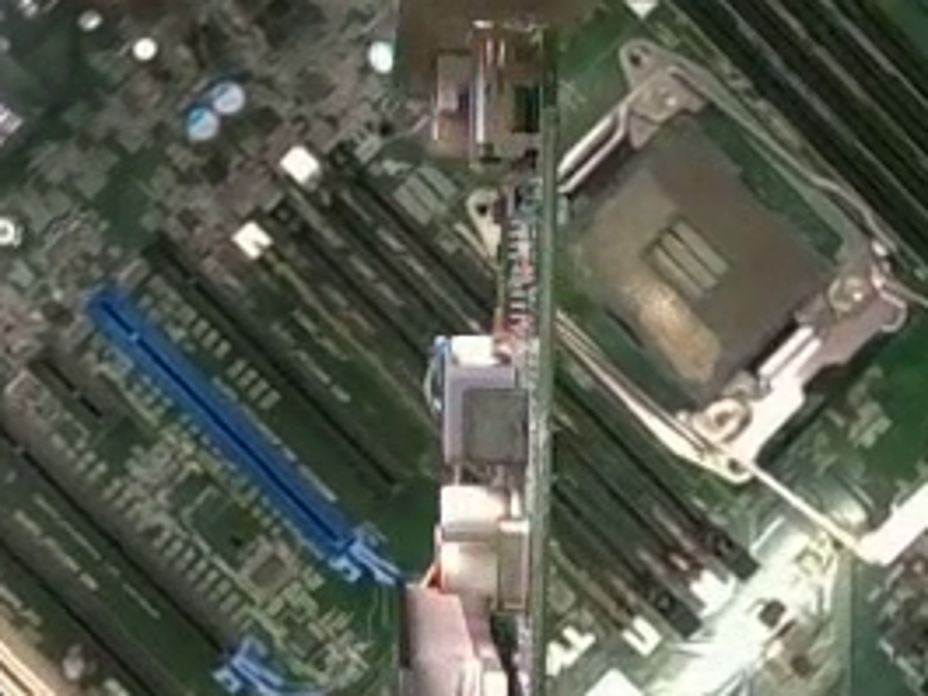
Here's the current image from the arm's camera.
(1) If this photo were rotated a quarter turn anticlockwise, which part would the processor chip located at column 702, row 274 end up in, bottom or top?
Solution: top
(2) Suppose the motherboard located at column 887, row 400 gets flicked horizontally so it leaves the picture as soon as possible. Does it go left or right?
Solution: right
